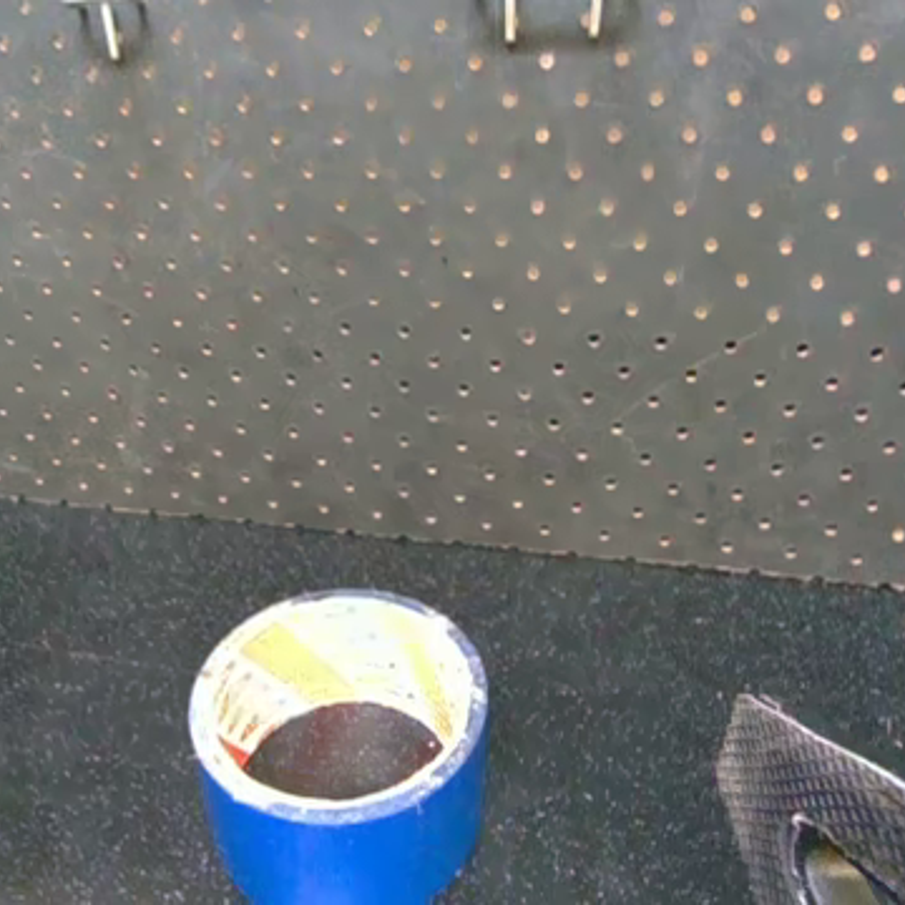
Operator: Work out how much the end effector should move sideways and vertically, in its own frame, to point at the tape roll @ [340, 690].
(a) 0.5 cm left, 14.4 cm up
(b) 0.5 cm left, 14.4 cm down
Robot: (b) 0.5 cm left, 14.4 cm down
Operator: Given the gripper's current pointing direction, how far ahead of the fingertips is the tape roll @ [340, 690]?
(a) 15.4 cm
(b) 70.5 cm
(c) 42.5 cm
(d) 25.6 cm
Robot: (a) 15.4 cm
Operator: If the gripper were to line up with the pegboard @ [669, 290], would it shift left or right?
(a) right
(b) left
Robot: (a) right
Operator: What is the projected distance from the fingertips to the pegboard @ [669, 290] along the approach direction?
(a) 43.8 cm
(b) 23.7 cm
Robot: (b) 23.7 cm
